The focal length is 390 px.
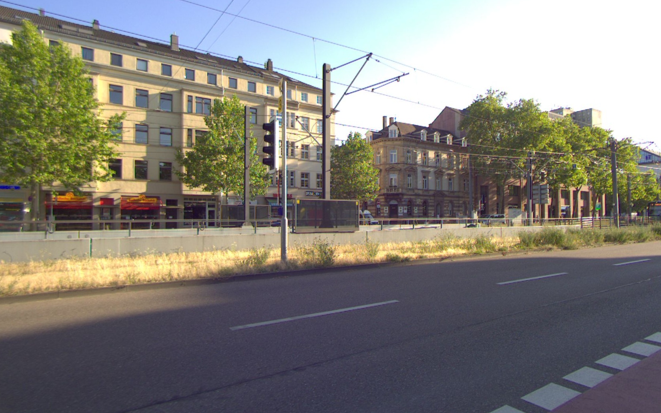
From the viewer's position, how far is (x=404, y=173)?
60.9 metres

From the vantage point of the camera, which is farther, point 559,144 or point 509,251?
point 559,144

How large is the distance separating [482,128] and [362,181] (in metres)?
27.4

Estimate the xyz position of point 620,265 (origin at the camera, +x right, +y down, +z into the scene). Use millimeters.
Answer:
(7998, 1580, 10826)

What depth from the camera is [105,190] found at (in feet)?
118

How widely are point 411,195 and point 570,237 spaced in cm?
4409

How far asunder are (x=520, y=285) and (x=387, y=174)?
53678 millimetres

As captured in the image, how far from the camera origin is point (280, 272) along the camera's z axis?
28.7 feet

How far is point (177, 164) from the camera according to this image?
3979 cm

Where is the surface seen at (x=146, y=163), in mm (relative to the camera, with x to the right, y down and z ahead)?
(-18135, -4080, 38079)

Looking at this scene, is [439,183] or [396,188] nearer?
[396,188]

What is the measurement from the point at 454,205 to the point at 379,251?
5841 cm

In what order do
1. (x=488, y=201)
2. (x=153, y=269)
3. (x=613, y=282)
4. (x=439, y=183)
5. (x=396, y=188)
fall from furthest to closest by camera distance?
(x=488, y=201) → (x=439, y=183) → (x=396, y=188) → (x=613, y=282) → (x=153, y=269)

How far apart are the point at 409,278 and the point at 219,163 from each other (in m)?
27.8

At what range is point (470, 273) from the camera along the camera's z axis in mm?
9097

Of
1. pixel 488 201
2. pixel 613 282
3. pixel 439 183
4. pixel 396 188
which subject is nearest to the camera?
pixel 613 282

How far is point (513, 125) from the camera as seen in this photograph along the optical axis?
56.8 meters

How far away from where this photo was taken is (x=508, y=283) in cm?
800

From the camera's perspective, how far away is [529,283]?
318 inches

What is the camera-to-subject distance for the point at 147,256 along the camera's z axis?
10900mm

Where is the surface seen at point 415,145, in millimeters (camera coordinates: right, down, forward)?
(13679, -9492, 62610)

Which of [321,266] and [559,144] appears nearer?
[321,266]

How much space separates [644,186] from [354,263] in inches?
3016
